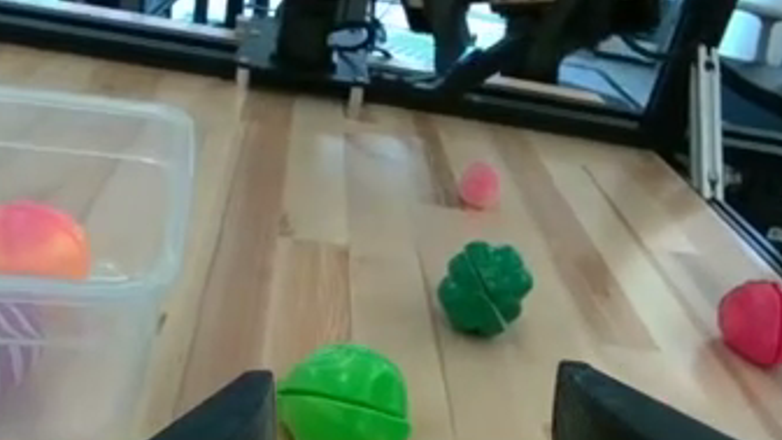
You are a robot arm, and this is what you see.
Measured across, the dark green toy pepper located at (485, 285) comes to 0.042 m.
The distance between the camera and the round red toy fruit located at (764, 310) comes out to 0.423 m.
